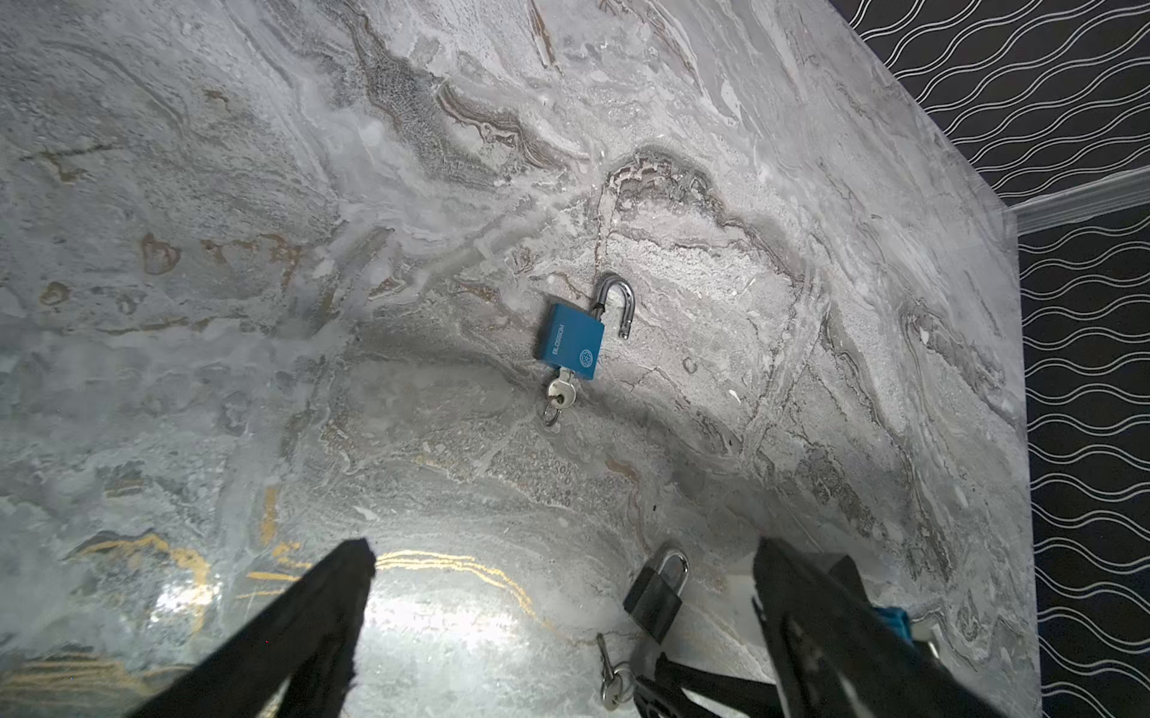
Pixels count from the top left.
(1) What is the real-world size of the black padlock seen at (653, 602) at its longest in centimetres? Number only.
Solution: 5.2
(2) Give your best guess for how wide the blue square-bodied padlock seen at (572, 342) is. (in centimetres) Number only.
Solution: 3.5
(3) Could you tell me whether the black padlock seen at (653, 602) would fit into a gap 6 centimetres wide? True or false?
Solution: True
(4) Between the blue square-bodied padlock seen at (572, 342) and the black padlock seen at (653, 602), how far is it in centimetres? Number only.
Solution: 15.9
